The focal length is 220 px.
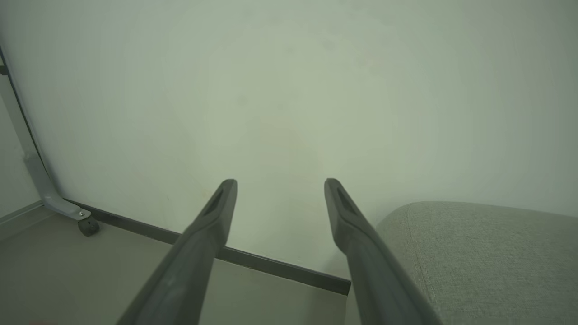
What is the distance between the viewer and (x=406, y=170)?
36.4 centimetres

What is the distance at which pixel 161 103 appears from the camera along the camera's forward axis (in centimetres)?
46.3

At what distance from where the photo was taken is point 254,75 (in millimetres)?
379

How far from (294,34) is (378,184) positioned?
0.279 m

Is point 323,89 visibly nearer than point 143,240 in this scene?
Yes

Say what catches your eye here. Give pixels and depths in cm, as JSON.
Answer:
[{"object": "seat", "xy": [487, 253], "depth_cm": 20.3}]

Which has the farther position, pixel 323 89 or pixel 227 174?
pixel 227 174

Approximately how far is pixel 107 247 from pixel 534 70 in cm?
97.3

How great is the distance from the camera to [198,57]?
396mm

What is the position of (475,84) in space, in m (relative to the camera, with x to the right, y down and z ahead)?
(0.250, -0.129, 0.288)

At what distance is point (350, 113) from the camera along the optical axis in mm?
355

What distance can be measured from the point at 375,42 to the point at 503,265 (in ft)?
0.992

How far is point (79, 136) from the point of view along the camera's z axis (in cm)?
58.6

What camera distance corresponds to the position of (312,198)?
1.459ft

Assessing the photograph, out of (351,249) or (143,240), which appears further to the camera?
(143,240)

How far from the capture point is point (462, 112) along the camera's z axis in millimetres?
306

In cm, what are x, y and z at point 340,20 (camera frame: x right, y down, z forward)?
(7.1, -22.6, 30.9)

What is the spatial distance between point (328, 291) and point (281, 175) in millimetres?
311
